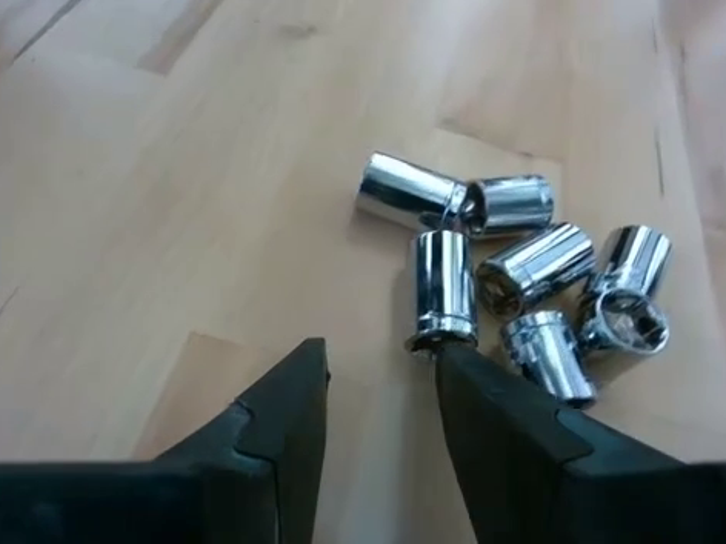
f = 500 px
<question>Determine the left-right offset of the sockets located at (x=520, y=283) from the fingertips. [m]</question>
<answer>0.033 meters right</answer>
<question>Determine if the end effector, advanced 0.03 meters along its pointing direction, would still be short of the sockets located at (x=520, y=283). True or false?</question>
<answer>false</answer>
